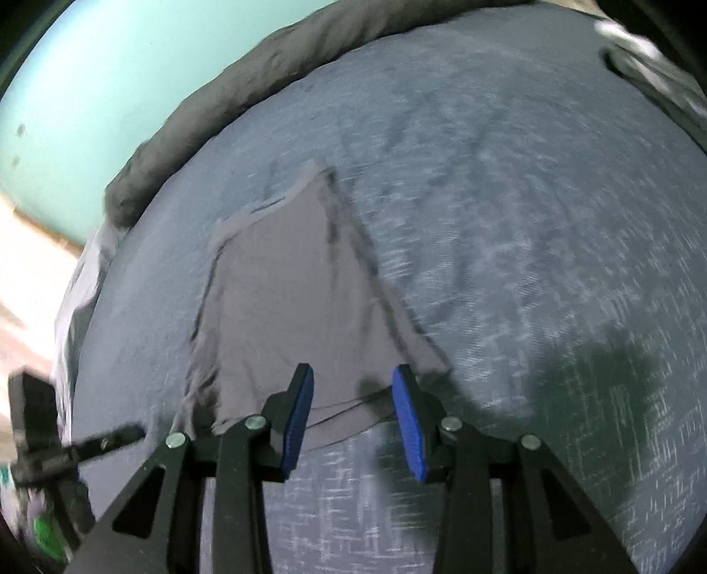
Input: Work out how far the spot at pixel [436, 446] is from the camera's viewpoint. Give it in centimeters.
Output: 7.3 cm
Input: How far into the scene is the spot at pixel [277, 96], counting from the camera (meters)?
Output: 0.578 m
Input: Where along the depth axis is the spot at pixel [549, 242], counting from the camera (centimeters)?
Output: 13.9 cm
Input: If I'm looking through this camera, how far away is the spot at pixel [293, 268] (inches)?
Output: 8.9 in
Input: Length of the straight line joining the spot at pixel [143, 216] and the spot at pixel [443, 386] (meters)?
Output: 1.180 m
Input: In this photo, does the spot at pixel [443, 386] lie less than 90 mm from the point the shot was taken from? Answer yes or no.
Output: no
